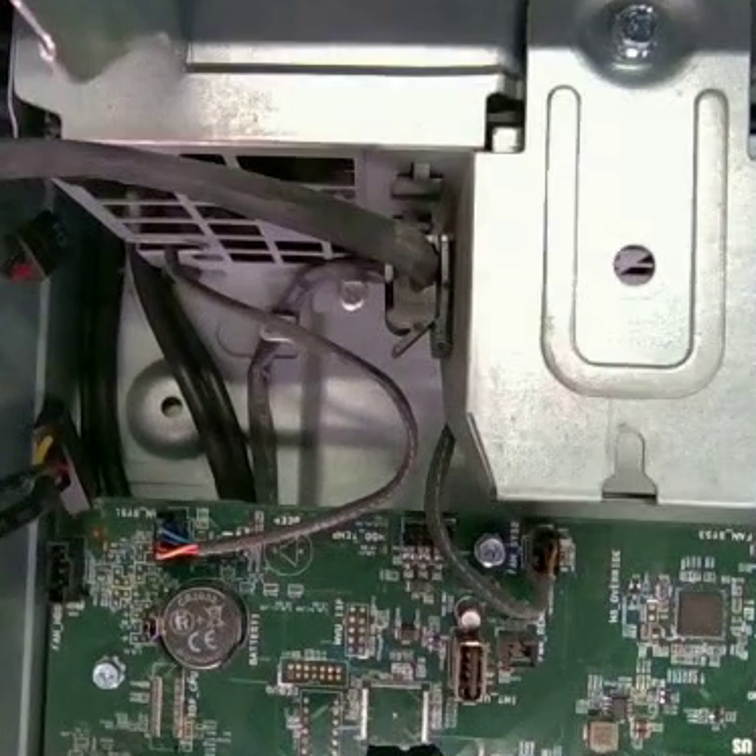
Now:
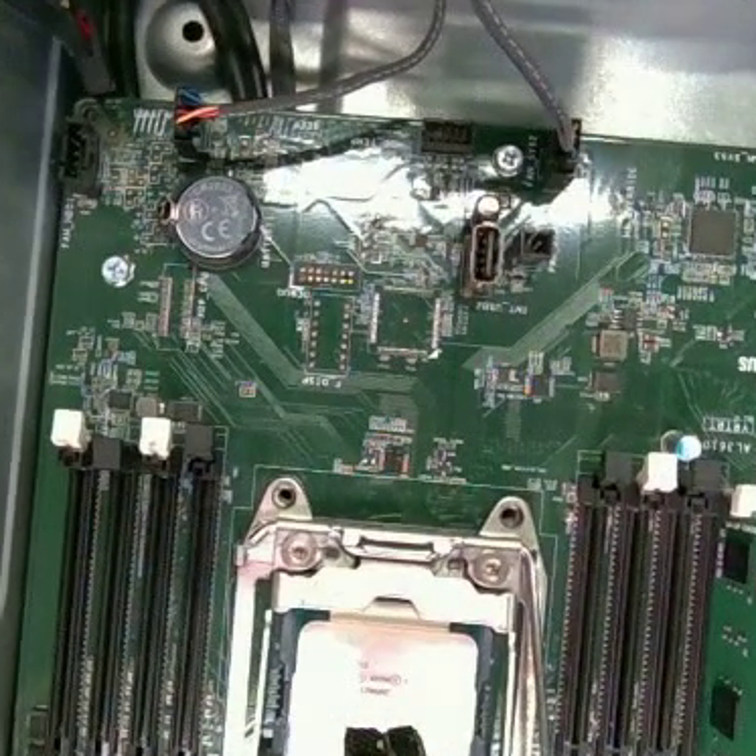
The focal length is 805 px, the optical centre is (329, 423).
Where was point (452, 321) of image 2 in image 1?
[442, 714]
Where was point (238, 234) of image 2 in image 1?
[224, 644]
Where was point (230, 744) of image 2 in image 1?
out of view
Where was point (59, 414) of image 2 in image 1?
out of view
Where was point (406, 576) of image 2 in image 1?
out of view
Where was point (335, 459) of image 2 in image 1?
out of view
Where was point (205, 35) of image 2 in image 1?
[184, 409]
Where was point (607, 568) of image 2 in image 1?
out of view
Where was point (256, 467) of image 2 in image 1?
out of view
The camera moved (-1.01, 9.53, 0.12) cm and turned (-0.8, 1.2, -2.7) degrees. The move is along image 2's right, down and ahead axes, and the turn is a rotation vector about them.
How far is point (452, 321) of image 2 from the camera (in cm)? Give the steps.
In image 1: (442, 714)
Lens distortion: small
Corrected for the turn = (442, 714) rotated by (0.8, -1.2, 2.7) degrees = (411, 705)
Parallax in y = 705 - 321 = 384 px
Pixels from centre = 705 - 423 = 282 px
Depth = (focal length * move down - pixels from centre * move ahead) / parallax = (805 * 9.53 - 282 * 0.12) / 384 = (7671.65 - 33.84) / 384 = 7637.81 / 384 = 19.9 cm
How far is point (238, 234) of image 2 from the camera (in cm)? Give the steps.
In image 1: (224, 644)
Lens distortion: small
Corrected for the turn = (224, 644) rotated by (0.8, -1.2, 2.7) degrees = (197, 627)
Parallax in y = 627 - 234 = 393 px
Pixels from centre = 627 - 423 = 204 px
Depth = (focal length * move down - pixels from centre * move ahead) / parallax = (805 * 9.53 - 204 * 0.12) / 393 = (7671.65 - 24.48) / 393 = 7647.17 / 393 = 19.5 cm
